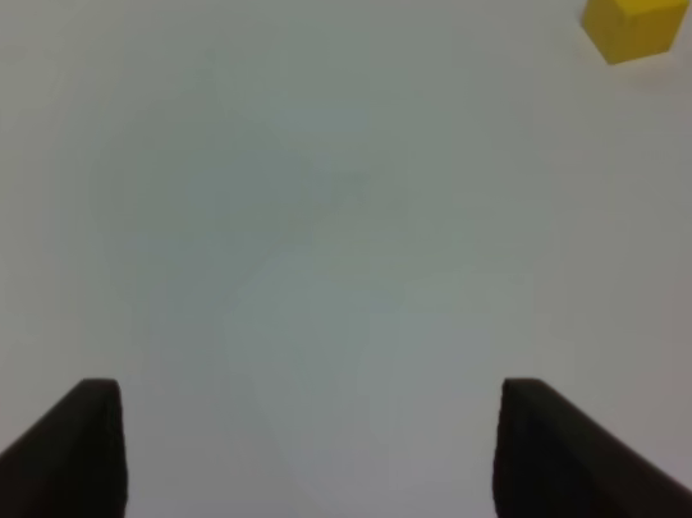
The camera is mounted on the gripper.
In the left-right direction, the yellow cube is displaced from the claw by 19.8 centimetres right.
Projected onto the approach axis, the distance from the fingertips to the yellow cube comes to 36.6 centimetres.
